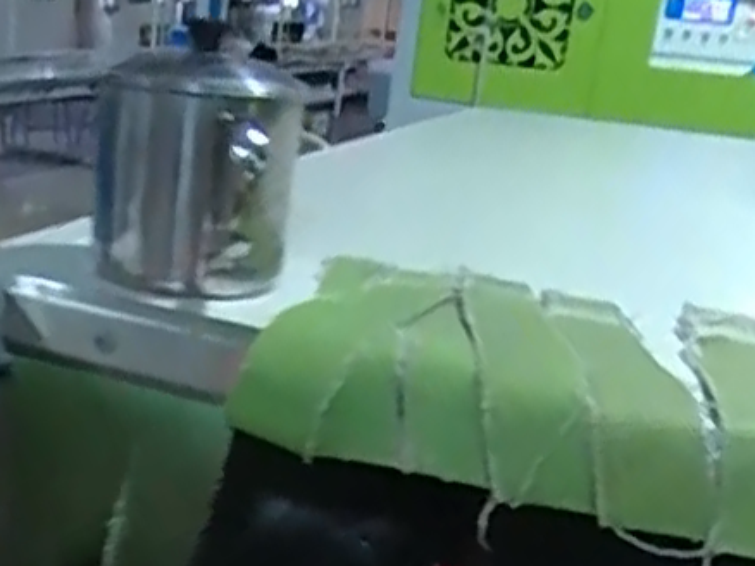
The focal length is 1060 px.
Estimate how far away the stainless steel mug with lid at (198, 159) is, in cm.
43.3
